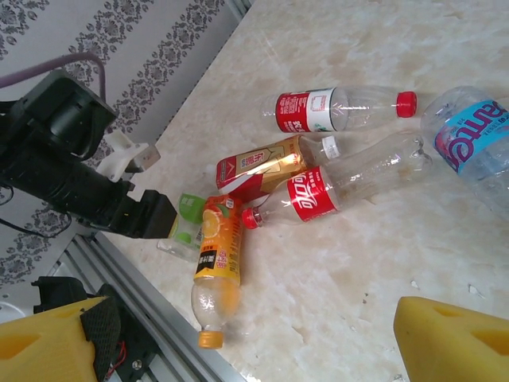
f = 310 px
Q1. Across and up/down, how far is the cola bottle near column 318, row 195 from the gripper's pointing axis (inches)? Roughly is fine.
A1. 3 inches right; 4 inches down

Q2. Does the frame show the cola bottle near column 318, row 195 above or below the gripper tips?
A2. above

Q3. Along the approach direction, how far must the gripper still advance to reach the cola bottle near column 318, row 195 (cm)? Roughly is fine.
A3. 27 centimeters

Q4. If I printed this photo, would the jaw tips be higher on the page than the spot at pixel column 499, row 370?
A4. yes

